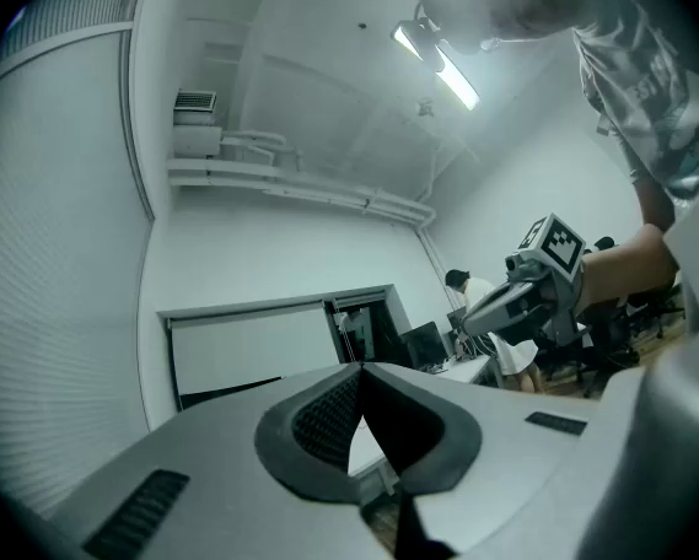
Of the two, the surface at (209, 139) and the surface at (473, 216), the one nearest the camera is the surface at (209, 139).
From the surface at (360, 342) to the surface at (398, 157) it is 2.6 m.
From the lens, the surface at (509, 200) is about 1.8 m away.
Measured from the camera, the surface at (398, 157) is 2.4 m away.
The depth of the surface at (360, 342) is 1.9 m.
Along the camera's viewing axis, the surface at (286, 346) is 1.4 m out.
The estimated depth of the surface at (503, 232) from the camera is 2.0 m.
